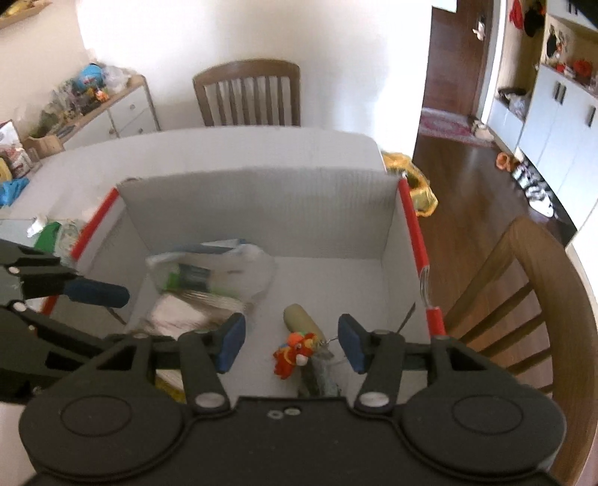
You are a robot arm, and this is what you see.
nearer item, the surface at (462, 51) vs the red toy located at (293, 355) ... The red toy located at (293, 355)
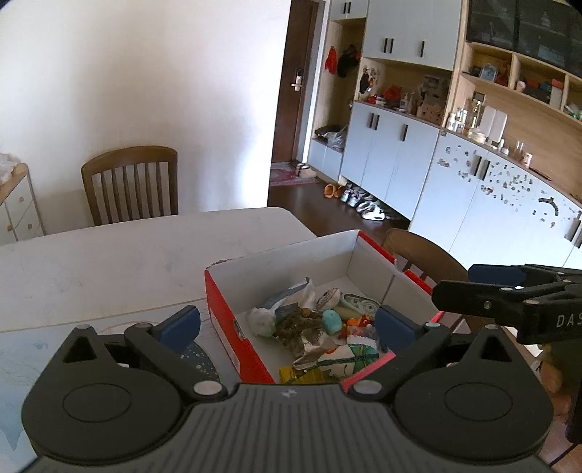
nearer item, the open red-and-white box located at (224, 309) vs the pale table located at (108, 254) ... The open red-and-white box
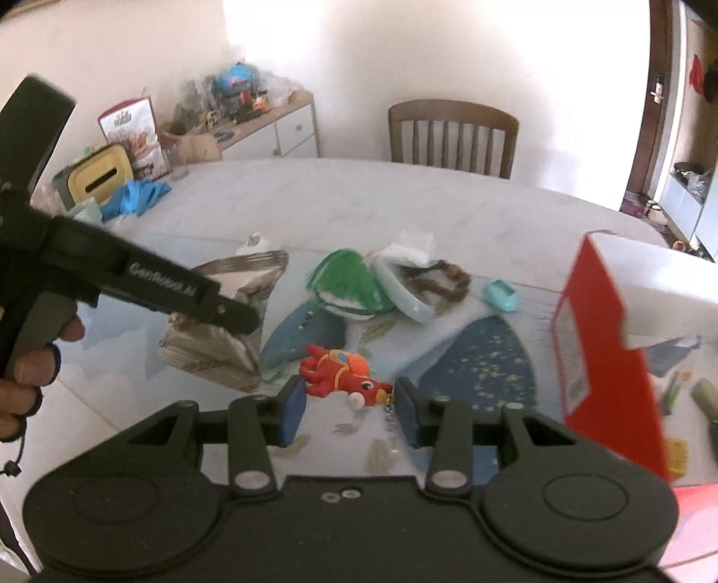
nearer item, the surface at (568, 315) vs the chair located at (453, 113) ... The surface at (568, 315)
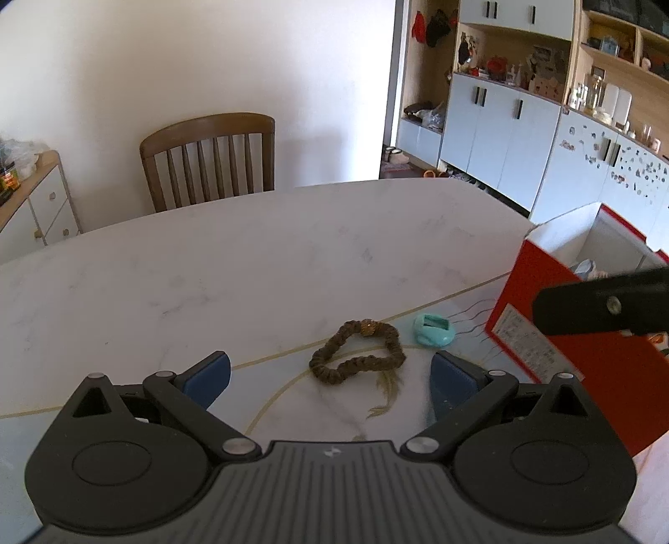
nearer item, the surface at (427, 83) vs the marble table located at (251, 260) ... The marble table located at (251, 260)
